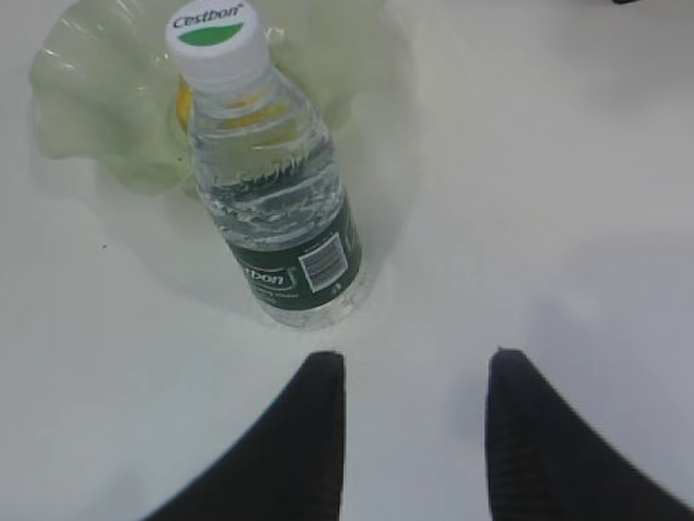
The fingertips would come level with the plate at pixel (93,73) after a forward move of 34.1cm.
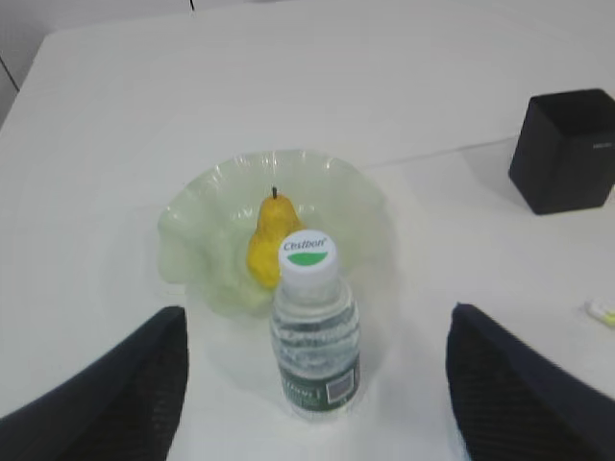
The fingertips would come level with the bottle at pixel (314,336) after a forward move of 13.3cm.
